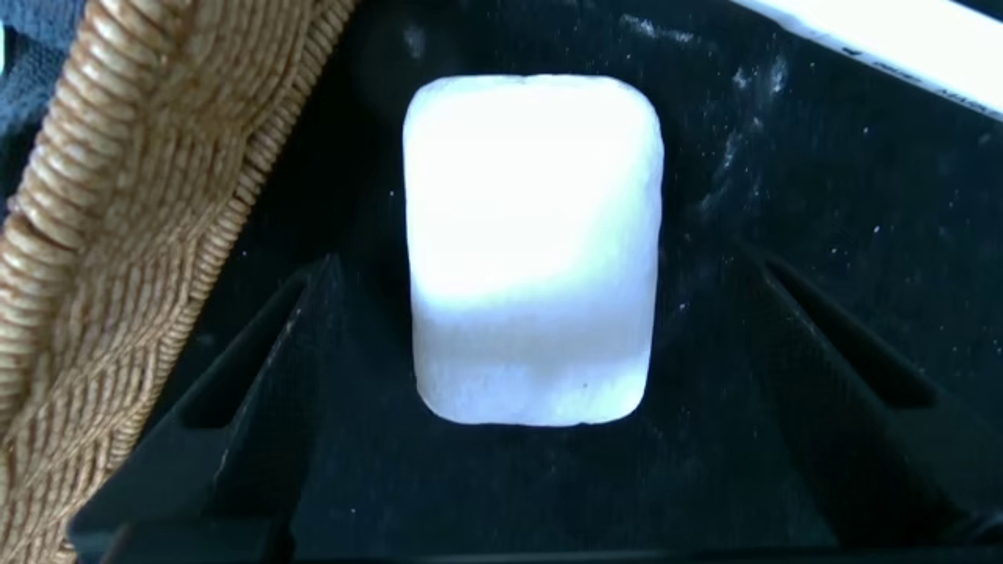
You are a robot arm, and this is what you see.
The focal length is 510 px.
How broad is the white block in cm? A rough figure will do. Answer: 6
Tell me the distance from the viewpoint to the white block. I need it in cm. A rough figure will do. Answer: 12
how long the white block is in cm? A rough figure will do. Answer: 8
